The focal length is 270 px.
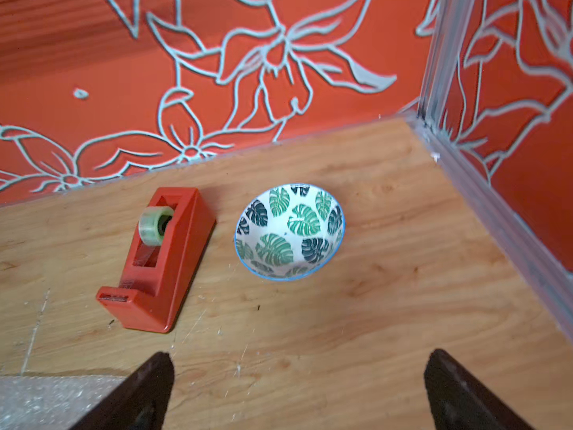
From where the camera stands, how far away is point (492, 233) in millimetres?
305

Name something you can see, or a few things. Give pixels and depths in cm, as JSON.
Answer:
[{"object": "bowl", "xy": [289, 230], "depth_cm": 34.7}, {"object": "tape dispenser", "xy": [159, 261], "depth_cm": 30.2}]

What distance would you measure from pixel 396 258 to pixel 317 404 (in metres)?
0.166

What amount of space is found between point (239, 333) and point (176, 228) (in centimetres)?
13.3

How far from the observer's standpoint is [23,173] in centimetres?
50.7

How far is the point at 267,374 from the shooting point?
0.851 feet

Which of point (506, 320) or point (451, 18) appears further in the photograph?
point (451, 18)

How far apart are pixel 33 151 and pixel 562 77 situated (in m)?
0.756

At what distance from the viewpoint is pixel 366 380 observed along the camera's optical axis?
0.785 feet

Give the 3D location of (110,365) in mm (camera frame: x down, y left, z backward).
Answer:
(152, 189, -298)

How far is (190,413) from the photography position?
0.833 feet

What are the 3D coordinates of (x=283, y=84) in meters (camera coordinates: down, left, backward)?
(-0.204, 0.003, -0.447)

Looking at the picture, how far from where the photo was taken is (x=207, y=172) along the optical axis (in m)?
0.488

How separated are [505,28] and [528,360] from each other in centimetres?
34.9

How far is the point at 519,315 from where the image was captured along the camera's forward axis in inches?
9.68

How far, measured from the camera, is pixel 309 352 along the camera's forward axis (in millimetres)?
264

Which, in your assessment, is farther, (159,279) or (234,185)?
(234,185)

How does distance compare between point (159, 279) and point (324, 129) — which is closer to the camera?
point (159, 279)
